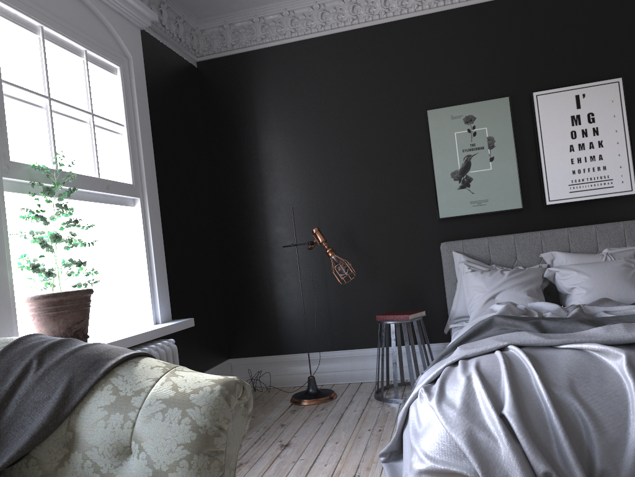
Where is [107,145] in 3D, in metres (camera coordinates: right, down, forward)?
(-1.51, -0.75, 3.97)

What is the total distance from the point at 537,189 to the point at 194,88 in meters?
3.60

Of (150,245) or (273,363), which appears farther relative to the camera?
(273,363)

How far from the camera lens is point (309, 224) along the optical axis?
5646 millimetres

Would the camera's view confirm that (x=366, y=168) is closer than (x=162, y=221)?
No

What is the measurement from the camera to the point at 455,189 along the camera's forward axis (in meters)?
5.27

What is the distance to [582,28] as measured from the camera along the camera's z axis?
16.6 feet

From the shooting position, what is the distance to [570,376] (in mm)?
2619

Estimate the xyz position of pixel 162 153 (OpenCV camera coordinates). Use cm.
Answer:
(-139, -86, 494)

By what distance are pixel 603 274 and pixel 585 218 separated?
86 centimetres

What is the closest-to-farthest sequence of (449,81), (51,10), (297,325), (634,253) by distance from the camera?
(51,10), (634,253), (449,81), (297,325)

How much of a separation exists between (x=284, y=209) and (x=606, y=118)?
314 centimetres

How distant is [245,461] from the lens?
3.63 metres

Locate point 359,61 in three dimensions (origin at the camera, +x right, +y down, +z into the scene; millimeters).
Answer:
(420, -1881, 5517)

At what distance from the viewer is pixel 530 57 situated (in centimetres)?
515

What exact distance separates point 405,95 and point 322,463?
3564 millimetres

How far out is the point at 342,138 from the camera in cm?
556

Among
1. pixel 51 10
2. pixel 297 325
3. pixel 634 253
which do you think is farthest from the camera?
pixel 297 325

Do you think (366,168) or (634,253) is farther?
(366,168)

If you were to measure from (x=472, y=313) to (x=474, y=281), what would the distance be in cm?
32

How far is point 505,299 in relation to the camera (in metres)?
4.48

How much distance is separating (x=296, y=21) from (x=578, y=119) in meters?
2.90

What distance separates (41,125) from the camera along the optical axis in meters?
3.32
